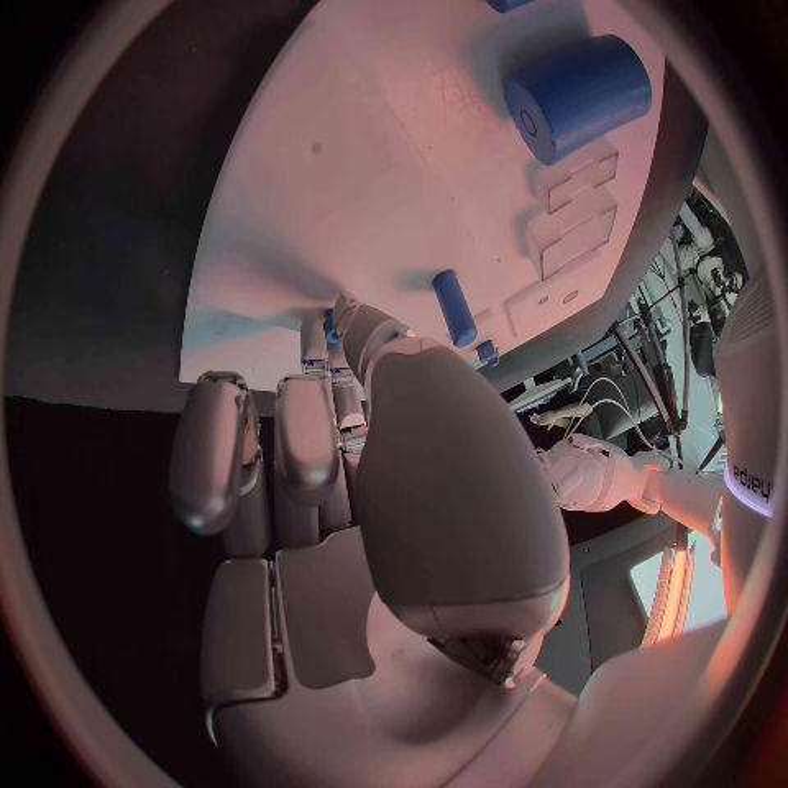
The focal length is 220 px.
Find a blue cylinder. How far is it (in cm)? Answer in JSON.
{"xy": [455, 311], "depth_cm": 12.3}
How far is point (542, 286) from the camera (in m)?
0.175
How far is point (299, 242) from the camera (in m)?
0.094
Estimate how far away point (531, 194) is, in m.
0.094
